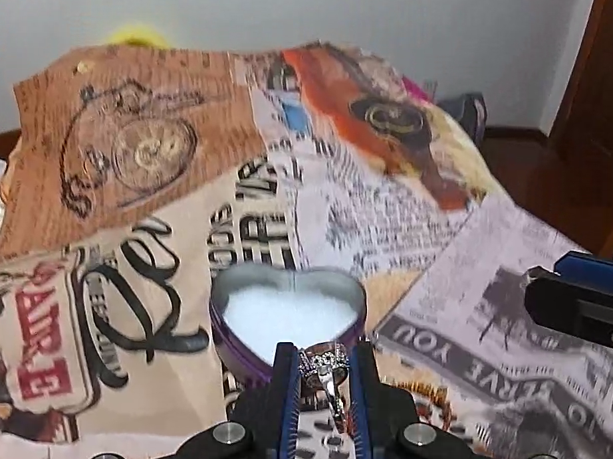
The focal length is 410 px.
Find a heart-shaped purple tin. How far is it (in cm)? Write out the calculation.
Location: (271, 305)
Edge pixels: (213, 330), (365, 302)
Size in pixels = √((365 - 213)² + (330 - 302)²) = 155 px
Physical size ≈ 9.8 cm
Depth = focal length × physical size / size in pixels = 410 × 9.8 / 155 = 25.9 cm
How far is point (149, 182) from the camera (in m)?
0.520
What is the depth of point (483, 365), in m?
0.256
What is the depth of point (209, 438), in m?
0.078
